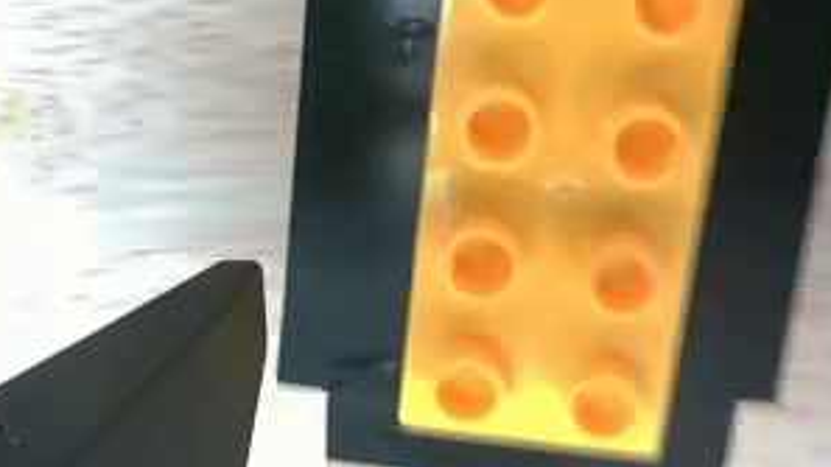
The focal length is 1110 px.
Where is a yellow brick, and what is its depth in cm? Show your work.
Location: (588, 15)
Edge pixels: (427, 160), (705, 194)
Size in pixels = sqrt((705 - 427)**2 + (194 - 160)**2) = 280 px
Physical size ~ 3.3 cm
Distance = focal length * physical size / size in pixels = 1110 * 3.3 / 280 = 13.1 cm
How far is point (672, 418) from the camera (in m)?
0.16
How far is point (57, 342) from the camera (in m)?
0.16
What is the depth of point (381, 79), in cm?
15.0
